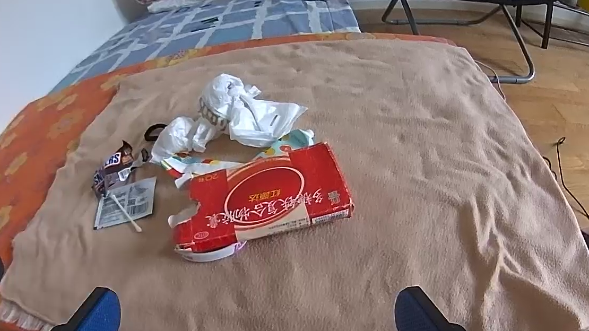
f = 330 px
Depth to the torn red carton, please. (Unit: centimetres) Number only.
27.3
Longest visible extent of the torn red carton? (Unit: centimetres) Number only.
14.9
